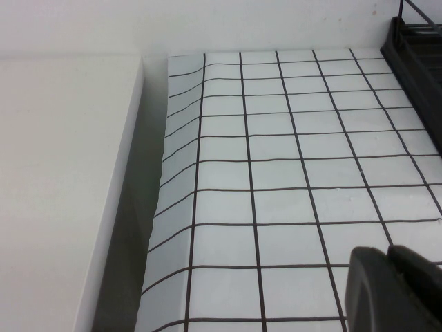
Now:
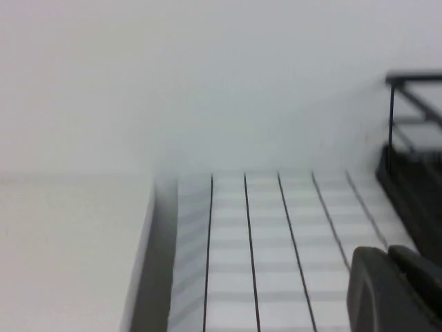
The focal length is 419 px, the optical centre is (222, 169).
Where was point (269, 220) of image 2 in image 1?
[266, 99]
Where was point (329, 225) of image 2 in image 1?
[328, 102]
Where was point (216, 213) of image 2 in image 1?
[209, 92]
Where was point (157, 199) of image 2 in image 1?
[145, 78]
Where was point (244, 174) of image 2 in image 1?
[239, 53]
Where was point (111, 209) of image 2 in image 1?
[97, 89]
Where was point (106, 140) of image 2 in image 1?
[85, 12]
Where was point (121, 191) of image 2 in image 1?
[106, 70]
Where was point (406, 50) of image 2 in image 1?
out of view
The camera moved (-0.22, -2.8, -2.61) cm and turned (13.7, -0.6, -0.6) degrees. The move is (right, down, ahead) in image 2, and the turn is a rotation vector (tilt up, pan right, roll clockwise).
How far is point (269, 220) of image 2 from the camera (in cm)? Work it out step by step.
Match in image 1: (266, 99)
Lens distortion: small
Without the rotation = (266, 99) rotated by (-13.7, 0.6, 0.6) degrees = (270, 200)
Disparity in y = 200 - 220 = -20 px
Pixels from centre = 200 - 169 = 31 px
Depth = (focal length * move down - pixels from centre * move ahead) / disparity = (419 * (-2.8) - 31 * (-2.61)) / (-20) = (-1173.2 - (-80.91)) / (-20) = -1092.29 / (-20) = 54.6 cm
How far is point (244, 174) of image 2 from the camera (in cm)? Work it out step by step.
Match in image 1: (239, 53)
Lens distortion: small
Without the rotation = (239, 53) rotated by (-13.7, 0.6, 0.6) degrees = (243, 156)
Disparity in y = 156 - 174 = -18 px
Pixels from centre = 156 - 169 = -13 px
Depth = (focal length * move down - pixels from centre * move ahead) / disparity = (419 * (-2.8) - (-13) * (-2.61)) / (-18) = (-1173.2 - 33.93) / (-18) = -1207.13 / (-18) = 67.1 cm
